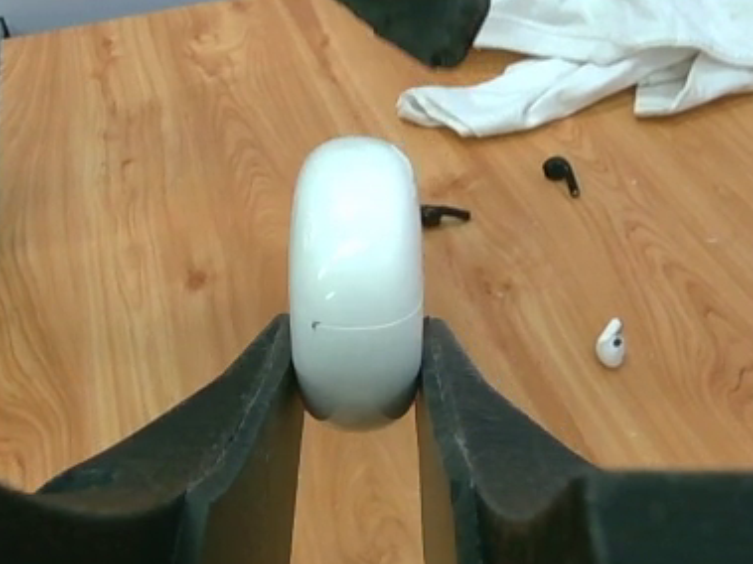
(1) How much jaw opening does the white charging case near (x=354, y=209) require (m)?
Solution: 0.020 m
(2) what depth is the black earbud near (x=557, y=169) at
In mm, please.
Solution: 499 mm
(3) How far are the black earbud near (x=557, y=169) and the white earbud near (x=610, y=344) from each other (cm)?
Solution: 14.9 cm
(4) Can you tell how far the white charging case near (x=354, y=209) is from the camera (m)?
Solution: 0.118 m
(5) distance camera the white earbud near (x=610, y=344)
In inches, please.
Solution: 15.2 in
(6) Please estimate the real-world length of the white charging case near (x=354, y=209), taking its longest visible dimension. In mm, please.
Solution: 48 mm
